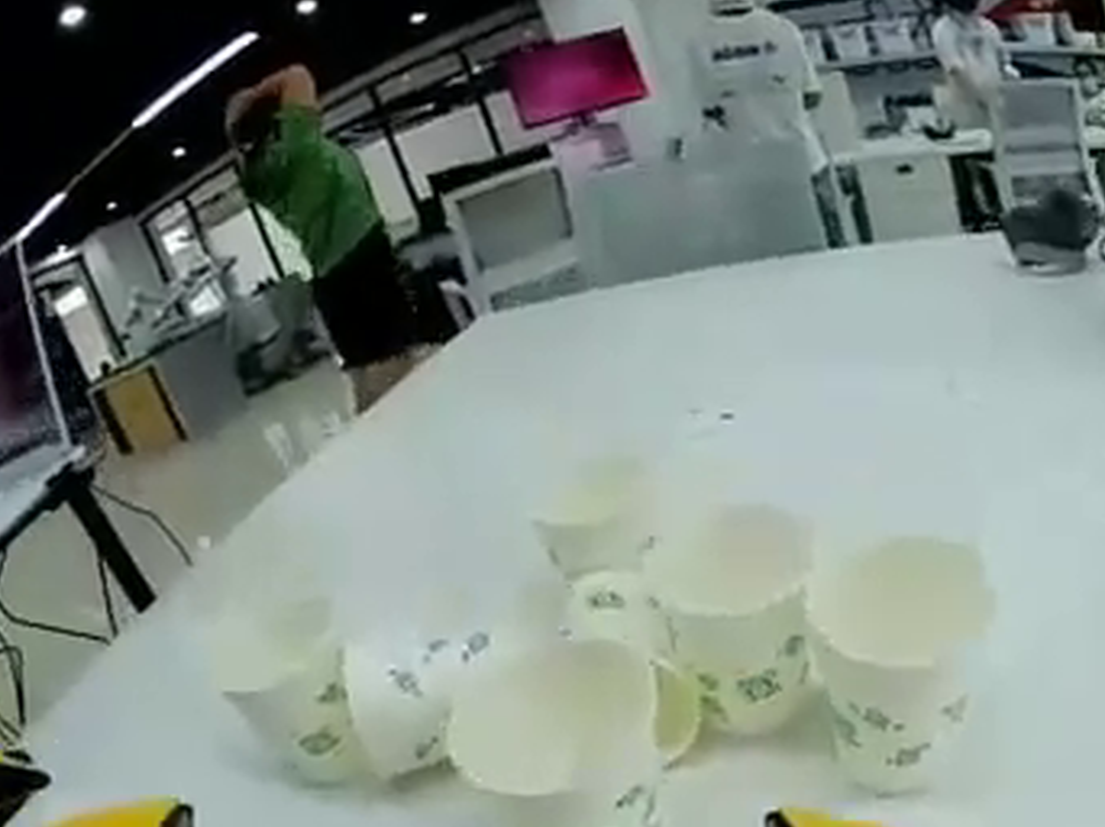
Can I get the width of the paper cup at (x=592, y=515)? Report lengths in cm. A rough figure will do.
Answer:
approx. 5 cm
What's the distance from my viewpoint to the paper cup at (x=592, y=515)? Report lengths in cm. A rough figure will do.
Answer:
approx. 32 cm
